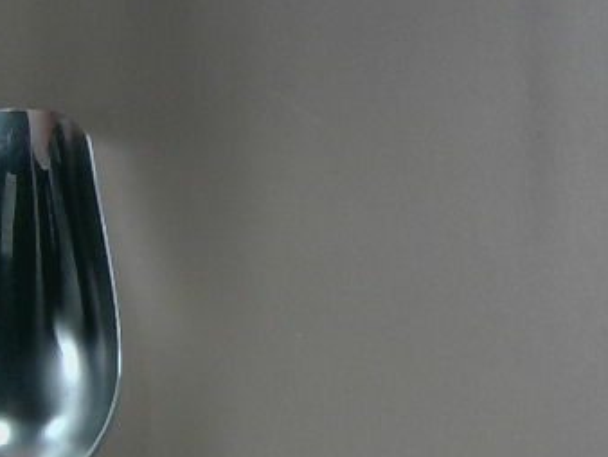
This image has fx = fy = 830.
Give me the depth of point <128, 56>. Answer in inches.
13.1 in
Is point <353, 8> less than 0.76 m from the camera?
yes
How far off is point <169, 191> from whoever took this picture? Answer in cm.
33.3 cm
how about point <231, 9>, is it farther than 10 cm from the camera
yes
